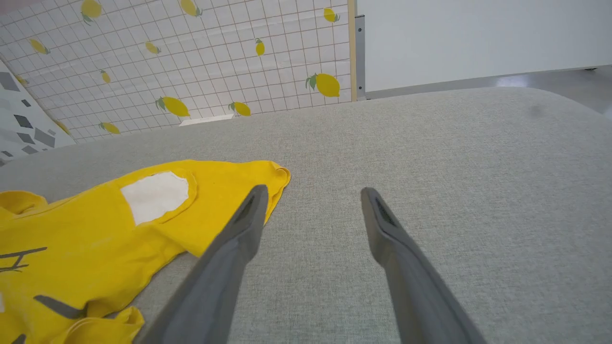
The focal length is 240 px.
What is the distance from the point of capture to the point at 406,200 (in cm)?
19.6

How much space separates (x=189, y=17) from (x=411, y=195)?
823 mm

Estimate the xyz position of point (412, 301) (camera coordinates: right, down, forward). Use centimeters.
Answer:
(2.8, 3.4, 6.1)

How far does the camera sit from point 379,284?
15.0 centimetres

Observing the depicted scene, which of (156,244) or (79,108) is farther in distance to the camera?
(79,108)

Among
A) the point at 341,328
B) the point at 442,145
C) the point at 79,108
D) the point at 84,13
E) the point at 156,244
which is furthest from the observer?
the point at 79,108

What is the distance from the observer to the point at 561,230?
165 mm

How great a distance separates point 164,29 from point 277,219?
2.707ft

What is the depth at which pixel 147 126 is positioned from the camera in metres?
0.956

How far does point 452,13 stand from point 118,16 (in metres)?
1.108

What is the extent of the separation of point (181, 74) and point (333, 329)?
3.012 ft

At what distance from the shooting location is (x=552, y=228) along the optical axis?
168 mm

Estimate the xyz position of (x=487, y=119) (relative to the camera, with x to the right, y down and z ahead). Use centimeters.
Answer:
(21.8, -6.3, 27.9)

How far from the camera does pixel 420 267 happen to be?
2.66 inches

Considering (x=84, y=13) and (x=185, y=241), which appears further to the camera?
(x=84, y=13)

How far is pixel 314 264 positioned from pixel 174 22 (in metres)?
0.855

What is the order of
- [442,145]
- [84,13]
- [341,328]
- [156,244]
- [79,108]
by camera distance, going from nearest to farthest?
[341,328] < [156,244] < [442,145] < [84,13] < [79,108]

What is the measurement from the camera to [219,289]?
62mm

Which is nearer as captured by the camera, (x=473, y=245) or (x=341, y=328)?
(x=341, y=328)

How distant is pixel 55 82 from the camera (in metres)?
0.838

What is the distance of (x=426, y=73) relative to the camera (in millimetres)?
961

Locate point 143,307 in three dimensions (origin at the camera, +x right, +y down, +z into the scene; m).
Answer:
(-0.115, 0.096, 0.163)

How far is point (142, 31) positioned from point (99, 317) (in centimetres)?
87.3
